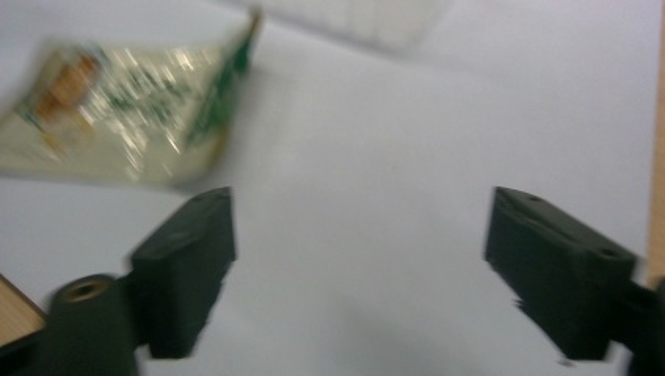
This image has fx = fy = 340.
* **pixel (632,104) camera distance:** 0.242 m
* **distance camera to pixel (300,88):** 0.255 m
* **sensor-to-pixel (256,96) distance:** 0.251 m
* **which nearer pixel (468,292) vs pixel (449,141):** Pixel (468,292)
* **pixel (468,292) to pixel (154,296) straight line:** 0.146 m
